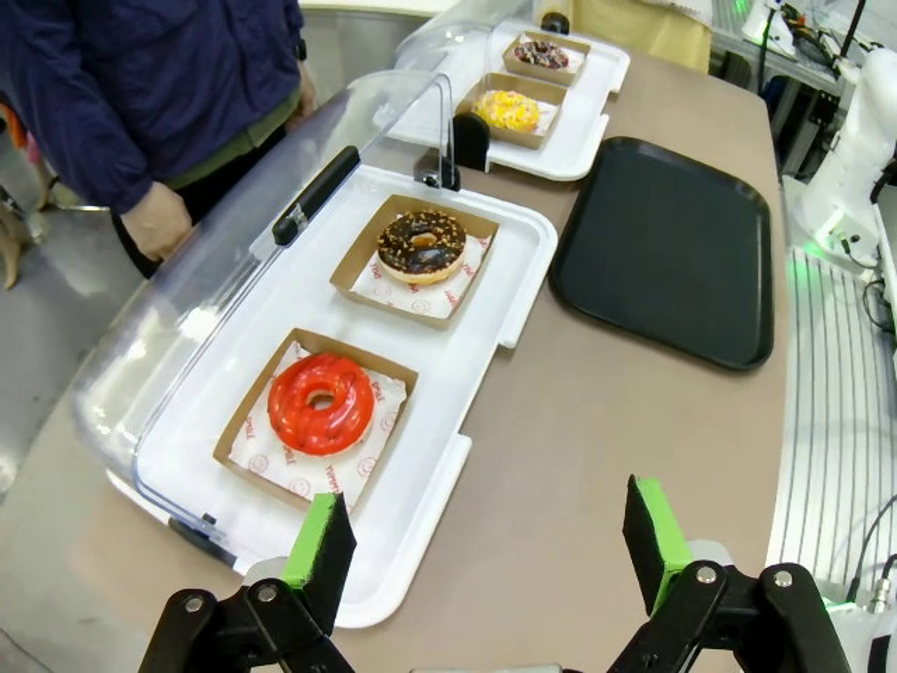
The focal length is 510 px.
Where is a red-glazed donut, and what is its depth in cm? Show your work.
Location: (313, 431)
Edge pixels: (268, 404), (373, 404)
Span in the image = 373 - 268 = 105 px
Actual span ≈ 9.0 cm
Depth = focal length × actual span / span in the image = 510 × 9.0 / 105 = 43.7 cm
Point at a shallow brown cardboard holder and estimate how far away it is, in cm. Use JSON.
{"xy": [313, 342], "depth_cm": 46.0}
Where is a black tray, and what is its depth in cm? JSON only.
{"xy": [662, 258], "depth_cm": 55.6}
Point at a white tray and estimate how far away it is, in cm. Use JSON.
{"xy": [400, 508], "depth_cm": 39.6}
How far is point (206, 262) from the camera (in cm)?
29.6
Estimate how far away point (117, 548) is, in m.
0.37
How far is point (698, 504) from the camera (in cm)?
40.1
